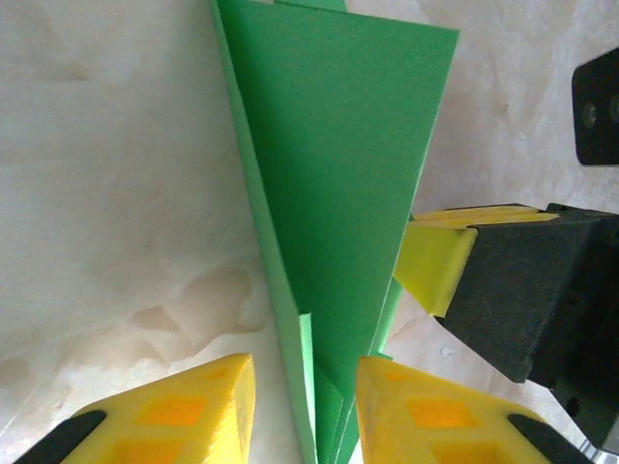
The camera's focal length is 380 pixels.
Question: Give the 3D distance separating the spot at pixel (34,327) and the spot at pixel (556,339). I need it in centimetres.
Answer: 15.7 cm

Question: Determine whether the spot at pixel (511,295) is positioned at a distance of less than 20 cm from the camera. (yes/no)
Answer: yes

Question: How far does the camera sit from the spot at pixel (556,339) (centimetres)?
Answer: 12.6 cm

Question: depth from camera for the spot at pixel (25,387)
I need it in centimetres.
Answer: 9.6 cm

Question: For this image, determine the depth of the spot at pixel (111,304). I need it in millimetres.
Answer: 106 mm

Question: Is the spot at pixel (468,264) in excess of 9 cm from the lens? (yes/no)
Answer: yes

